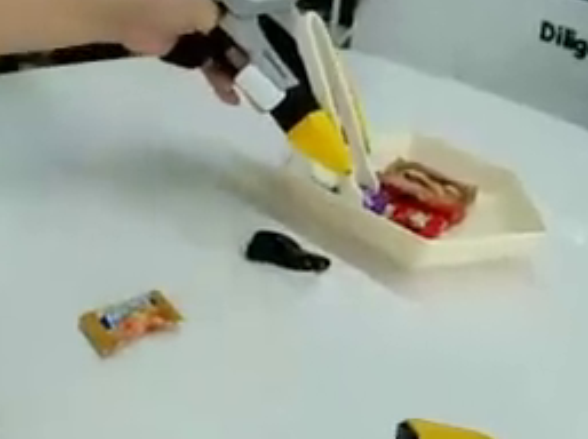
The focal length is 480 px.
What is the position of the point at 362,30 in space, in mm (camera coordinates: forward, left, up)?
(2735, -448, 1106)

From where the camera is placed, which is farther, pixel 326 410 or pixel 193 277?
pixel 193 277

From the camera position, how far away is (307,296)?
0.265 meters

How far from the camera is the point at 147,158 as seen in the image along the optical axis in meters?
0.398

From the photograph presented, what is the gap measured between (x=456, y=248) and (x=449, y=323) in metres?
0.047

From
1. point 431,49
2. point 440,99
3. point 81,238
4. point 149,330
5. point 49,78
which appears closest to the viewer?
point 149,330

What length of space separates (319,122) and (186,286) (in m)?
0.136

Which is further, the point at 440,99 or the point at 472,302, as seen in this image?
the point at 440,99

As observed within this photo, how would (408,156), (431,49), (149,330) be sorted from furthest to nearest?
(431,49) > (408,156) > (149,330)

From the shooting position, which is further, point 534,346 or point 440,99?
point 440,99

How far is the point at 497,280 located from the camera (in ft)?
1.015

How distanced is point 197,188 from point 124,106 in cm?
23.7

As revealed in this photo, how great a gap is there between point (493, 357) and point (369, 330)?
7.2 cm

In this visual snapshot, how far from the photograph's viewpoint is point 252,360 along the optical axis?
215 mm

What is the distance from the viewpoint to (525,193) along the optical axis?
1.212 ft

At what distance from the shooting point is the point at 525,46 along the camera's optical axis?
2281 mm

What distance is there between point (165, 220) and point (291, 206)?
0.095 m

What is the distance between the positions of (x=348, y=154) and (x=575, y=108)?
8.141 ft

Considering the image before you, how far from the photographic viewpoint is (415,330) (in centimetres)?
25.2

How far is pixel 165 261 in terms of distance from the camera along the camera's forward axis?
271 millimetres

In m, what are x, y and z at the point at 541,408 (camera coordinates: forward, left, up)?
(0.208, -0.129, -0.092)

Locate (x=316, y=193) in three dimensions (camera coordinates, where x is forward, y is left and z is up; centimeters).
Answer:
(32.2, -1.5, 1.7)

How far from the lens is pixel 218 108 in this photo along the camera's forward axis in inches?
22.03
